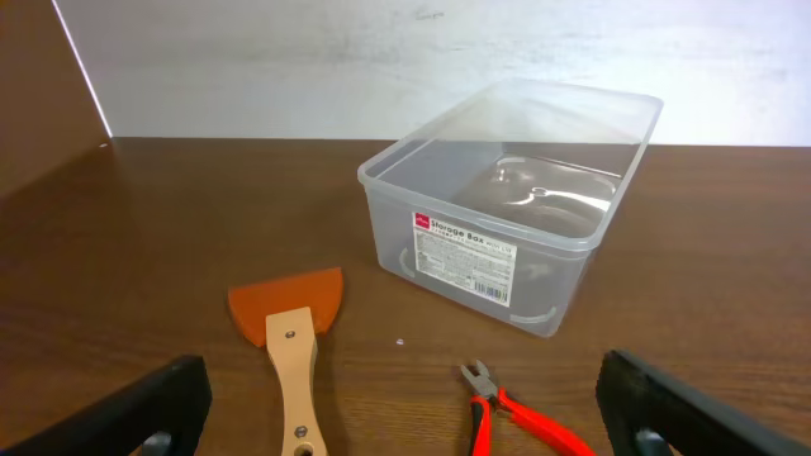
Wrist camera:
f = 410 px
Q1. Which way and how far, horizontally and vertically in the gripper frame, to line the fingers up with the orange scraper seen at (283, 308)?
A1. left by 9.8 centimetres; down by 13.0 centimetres

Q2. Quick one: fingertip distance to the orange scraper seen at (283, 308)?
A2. roughly 25.6 centimetres

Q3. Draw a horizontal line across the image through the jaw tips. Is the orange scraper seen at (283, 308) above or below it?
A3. above

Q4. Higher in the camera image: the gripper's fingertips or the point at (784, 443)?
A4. the gripper's fingertips

